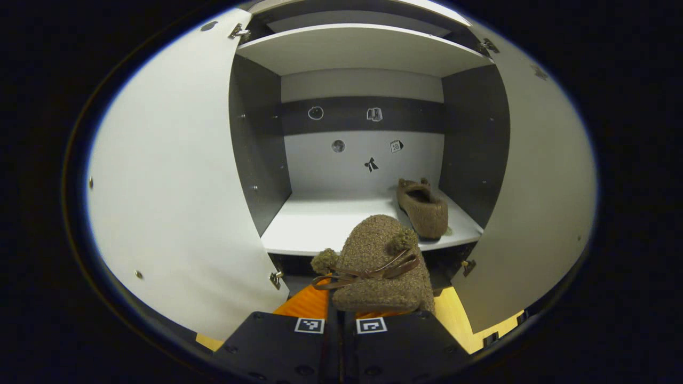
### What's the depth of pixel x=362, y=274 in this frame? I need it in m.
0.105 meters.

### Work out how far pixel x=346, y=316 is from the camera's viewpoint. I need it in m.
0.076 meters.

### Please compare pixel x=235, y=115 and pixel x=281, y=118 and say which is nearer to the camera.
Pixel x=235, y=115.

### What's the distance from my viewpoint to pixel x=436, y=223? I need it in m.
0.262 meters.

### Does the camera see pixel x=482, y=183 from a shorter distance than pixel x=299, y=105?
Yes.

### Based on this photo, what's the distance between pixel x=299, y=105 and pixel x=482, y=183? I need it in m.
0.531 meters.

